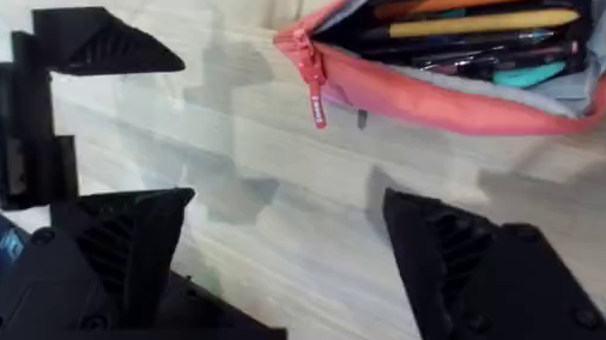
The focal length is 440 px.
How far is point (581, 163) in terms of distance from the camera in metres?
0.31

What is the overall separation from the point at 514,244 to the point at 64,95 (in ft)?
2.08

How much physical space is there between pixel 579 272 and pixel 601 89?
4.97 inches

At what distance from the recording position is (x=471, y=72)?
30.8 centimetres

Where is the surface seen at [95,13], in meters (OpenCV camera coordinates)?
(-0.144, -0.109, 0.296)

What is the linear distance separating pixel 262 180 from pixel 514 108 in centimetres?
24.7

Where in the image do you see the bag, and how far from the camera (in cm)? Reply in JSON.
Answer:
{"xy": [455, 61], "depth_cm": 31.1}

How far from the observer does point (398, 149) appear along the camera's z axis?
368mm

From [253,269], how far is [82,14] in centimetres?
28.1

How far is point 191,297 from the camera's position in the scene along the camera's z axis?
471 millimetres

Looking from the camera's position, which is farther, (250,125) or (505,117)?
(250,125)

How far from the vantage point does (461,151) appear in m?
0.34

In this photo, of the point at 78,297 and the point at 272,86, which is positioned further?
the point at 272,86

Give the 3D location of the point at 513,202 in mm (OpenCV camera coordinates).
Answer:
(153, 24, 328)

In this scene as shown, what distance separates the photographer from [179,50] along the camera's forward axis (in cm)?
49.0

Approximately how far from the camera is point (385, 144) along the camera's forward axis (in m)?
0.37

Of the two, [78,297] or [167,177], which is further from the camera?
[167,177]

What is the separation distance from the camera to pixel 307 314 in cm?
42.1
